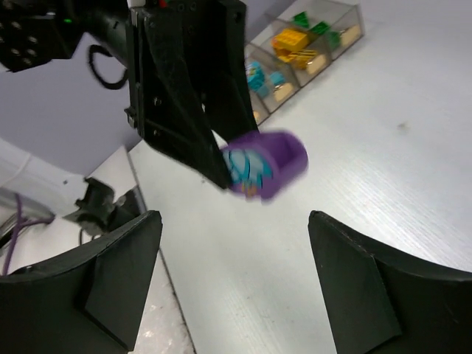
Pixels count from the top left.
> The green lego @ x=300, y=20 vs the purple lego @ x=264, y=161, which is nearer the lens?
The purple lego
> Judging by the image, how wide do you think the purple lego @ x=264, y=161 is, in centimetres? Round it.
5 centimetres
